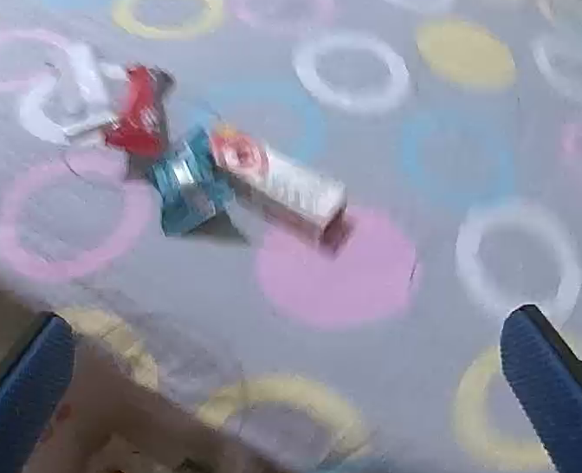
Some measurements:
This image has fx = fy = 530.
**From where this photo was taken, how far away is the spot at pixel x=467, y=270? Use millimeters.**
roughly 360 mm

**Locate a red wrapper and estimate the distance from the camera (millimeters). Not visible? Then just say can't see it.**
x=141, y=114, 347 mm

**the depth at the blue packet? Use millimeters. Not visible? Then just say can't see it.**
roughly 323 mm

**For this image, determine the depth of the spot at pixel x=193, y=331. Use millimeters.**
roughly 312 mm

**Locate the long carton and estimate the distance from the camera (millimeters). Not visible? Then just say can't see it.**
x=293, y=188, 344 mm

